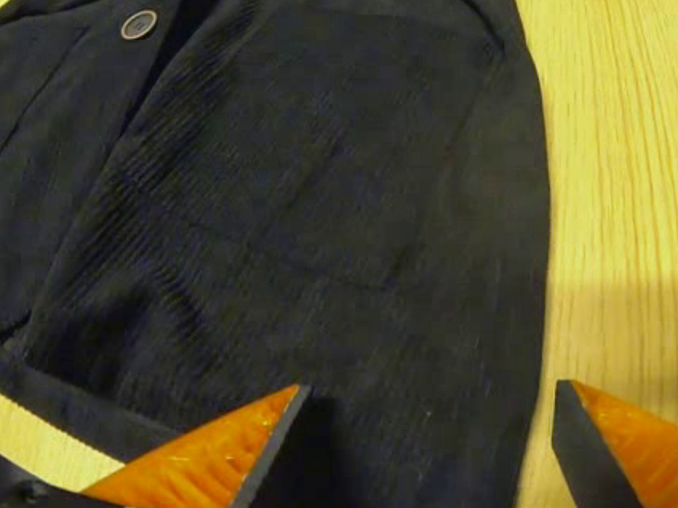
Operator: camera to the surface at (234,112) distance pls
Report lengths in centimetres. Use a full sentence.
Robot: Seen from the camera, the surface at (234,112) lies at a depth of 21 cm.
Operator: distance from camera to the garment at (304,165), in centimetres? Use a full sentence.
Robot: Looking through the camera, the garment at (304,165) is about 19 cm away.
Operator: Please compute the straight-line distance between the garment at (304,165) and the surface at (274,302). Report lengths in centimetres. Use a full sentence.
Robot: The distance of the garment at (304,165) from the surface at (274,302) is about 6 cm.
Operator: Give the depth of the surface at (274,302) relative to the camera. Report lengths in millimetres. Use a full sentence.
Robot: The surface at (274,302) has a depth from the camera of 167 mm.
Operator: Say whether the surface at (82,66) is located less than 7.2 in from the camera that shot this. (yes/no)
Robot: No.
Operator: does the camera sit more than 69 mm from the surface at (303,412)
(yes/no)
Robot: Yes.
